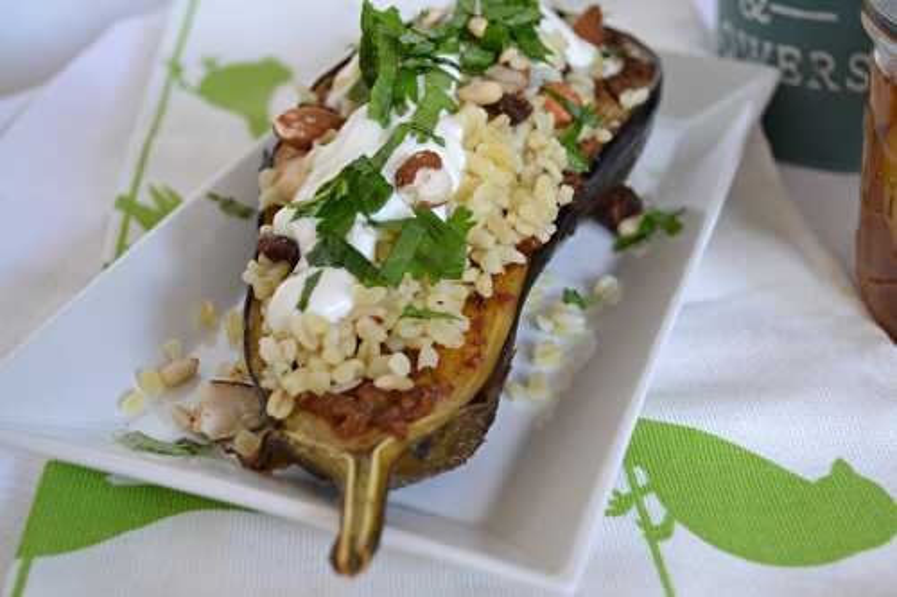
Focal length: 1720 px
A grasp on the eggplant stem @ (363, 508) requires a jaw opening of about 1 centimetre.
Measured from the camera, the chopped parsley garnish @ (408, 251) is 48 centimetres away.
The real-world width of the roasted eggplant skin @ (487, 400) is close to 9 centimetres.
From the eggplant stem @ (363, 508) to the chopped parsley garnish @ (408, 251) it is 9 centimetres.
